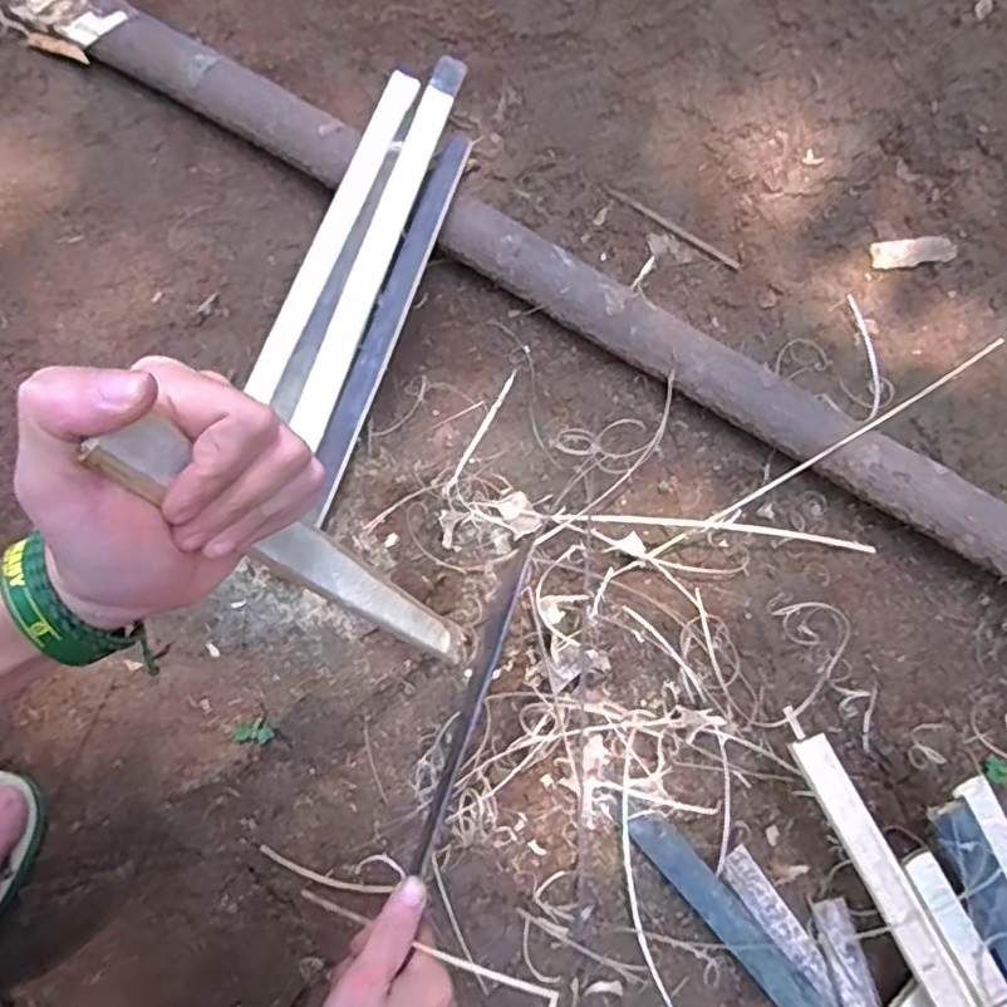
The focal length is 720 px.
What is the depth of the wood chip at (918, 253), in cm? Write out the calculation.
Endpoints: (870, 258), (957, 248)
True size: about 9.0 cm
Apparent size = sqrt((957 - 870)^2 + (258 - 248)^2) = 88 px
Distance = focal length * true size / apparent size = 720 * 9.0 / 88 = 73.6 cm
